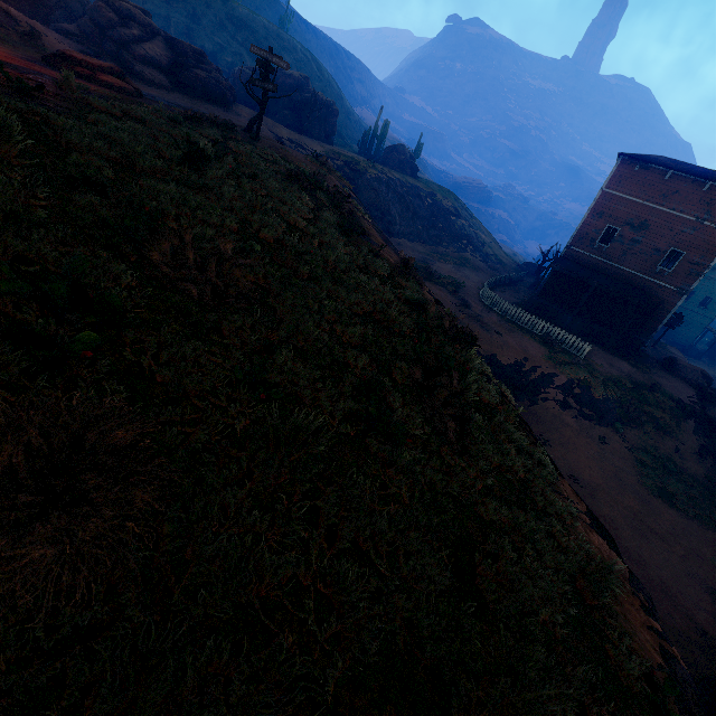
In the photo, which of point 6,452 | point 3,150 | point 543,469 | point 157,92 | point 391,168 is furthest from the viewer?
point 391,168

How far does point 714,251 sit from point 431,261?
18854 millimetres

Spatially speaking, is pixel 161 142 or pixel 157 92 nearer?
pixel 161 142

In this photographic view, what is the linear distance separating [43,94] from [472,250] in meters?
39.6

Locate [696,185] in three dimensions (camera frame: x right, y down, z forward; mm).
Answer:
(20738, -10592, 21938)

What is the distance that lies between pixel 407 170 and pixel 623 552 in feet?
147

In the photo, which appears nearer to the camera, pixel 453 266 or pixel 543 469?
pixel 543 469

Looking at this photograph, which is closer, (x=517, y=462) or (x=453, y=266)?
(x=517, y=462)

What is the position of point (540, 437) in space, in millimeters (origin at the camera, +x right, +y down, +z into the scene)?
(8454, 3697, 16547)

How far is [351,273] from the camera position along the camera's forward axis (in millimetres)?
7570

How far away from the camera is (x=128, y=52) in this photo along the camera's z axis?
867 inches

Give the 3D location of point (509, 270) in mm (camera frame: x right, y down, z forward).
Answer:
(18181, -10533, 42938)

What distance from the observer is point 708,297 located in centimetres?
4347

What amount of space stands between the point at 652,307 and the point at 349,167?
90.3 ft

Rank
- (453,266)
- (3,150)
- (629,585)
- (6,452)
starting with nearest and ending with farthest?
(6,452)
(3,150)
(629,585)
(453,266)

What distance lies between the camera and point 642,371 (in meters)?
23.3

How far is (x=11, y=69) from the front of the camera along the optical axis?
28.0 feet

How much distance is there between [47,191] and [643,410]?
26644mm

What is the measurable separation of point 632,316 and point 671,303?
2185mm

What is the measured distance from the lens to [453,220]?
41875 millimetres

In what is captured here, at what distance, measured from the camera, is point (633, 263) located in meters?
24.5

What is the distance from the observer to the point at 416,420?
4711 mm

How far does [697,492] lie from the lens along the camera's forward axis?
55.2 feet
